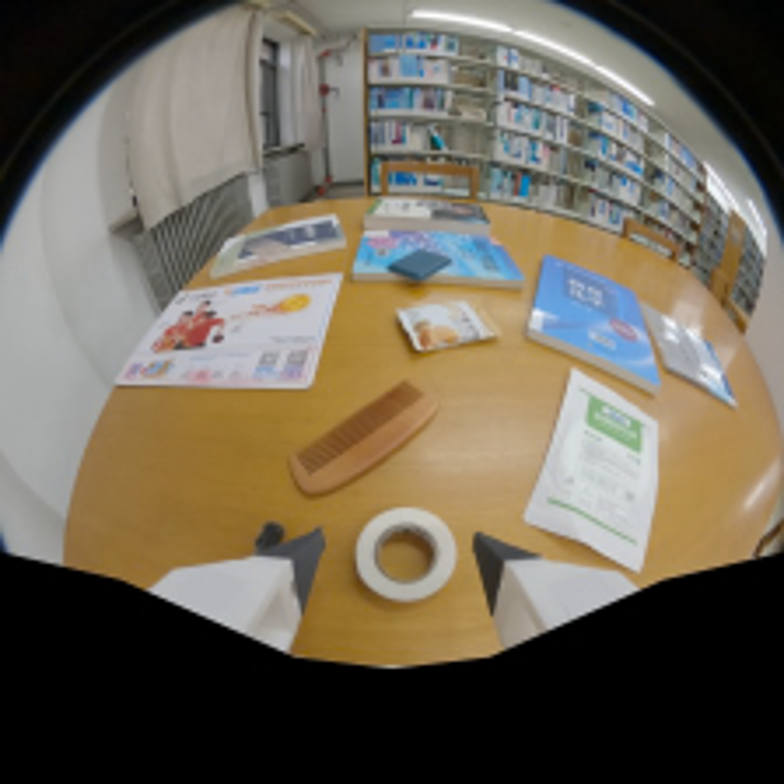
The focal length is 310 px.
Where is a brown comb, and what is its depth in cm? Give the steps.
Position in the image: (362, 439)
Opposite edges: (299, 484), (426, 396)
Size in pixels = √((426 - 299)² + (484 - 396)²) = 155 px
Actual size ≈ 13.2 cm
Depth = focal length × actual size / size in pixels = 310 × 13.2 / 155 = 26.4 cm
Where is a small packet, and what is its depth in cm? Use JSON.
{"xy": [446, 323], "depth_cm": 33.5}
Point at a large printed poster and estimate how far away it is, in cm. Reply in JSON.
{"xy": [232, 330], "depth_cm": 35.2}
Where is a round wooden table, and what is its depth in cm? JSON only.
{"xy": [159, 474], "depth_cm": 22.1}
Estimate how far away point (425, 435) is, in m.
0.255
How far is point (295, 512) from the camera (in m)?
0.210
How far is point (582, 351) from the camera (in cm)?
31.1
